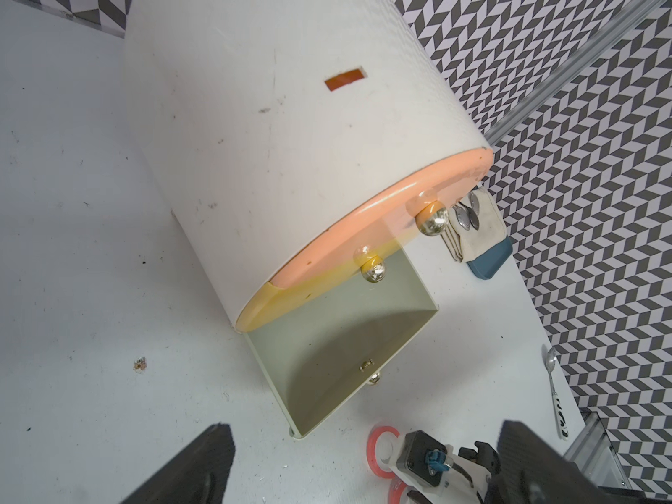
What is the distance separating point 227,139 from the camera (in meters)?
0.16

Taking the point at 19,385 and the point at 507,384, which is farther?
the point at 507,384

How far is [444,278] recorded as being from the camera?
54.4 cm

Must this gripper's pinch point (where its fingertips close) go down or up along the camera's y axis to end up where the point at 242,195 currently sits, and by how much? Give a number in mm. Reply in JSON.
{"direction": "up", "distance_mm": 82}

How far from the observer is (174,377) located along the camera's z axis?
257 mm

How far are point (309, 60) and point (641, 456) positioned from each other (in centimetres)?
97.4

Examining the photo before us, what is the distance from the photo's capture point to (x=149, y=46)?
18.2 cm

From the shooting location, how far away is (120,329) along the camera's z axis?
25.1 cm

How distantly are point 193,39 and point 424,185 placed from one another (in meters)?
0.15

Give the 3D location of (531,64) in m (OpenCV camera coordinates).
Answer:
(0.431, -0.386, 0.626)

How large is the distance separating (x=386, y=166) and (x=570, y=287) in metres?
0.79

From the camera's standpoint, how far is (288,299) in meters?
0.19

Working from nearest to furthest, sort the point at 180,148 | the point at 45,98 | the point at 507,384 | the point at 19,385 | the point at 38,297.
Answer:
the point at 180,148
the point at 19,385
the point at 38,297
the point at 45,98
the point at 507,384

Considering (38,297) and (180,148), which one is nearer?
(180,148)

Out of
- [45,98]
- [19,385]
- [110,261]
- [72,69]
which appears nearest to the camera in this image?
[19,385]

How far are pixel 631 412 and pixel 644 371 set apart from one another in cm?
9.9

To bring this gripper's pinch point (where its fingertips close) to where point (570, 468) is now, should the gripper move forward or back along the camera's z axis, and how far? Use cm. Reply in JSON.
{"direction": "back", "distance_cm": 2.8}

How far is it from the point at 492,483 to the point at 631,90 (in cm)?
77.6

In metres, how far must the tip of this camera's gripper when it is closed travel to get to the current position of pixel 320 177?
0.10

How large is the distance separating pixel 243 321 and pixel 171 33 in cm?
16.5

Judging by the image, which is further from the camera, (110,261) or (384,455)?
(384,455)

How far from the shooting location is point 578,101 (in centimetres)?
65.2

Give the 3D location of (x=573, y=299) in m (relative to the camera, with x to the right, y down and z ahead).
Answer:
(0.590, 0.111, 0.678)

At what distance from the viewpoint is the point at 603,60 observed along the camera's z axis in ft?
2.02

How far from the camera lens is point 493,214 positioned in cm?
68.5

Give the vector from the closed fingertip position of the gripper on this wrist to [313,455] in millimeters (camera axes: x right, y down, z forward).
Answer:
(-27, 150, 201)

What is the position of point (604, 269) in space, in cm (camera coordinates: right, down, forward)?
(61.8, 3.7, 62.7)
